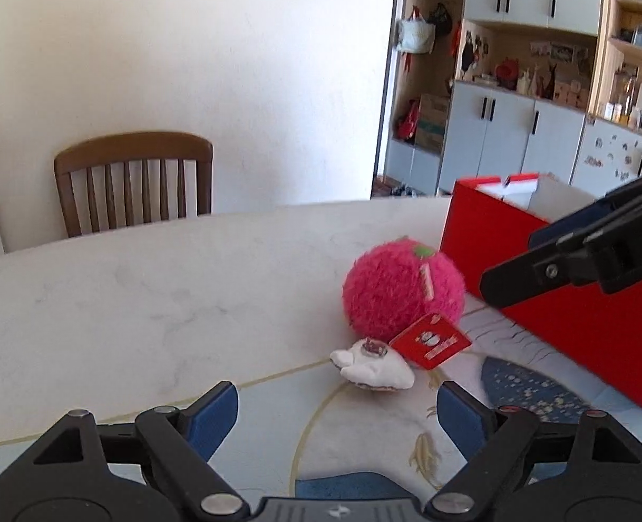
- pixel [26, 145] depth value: 82 cm
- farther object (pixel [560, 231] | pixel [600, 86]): Pixel [600, 86]
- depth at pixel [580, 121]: 167 cm
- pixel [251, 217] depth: 52 cm
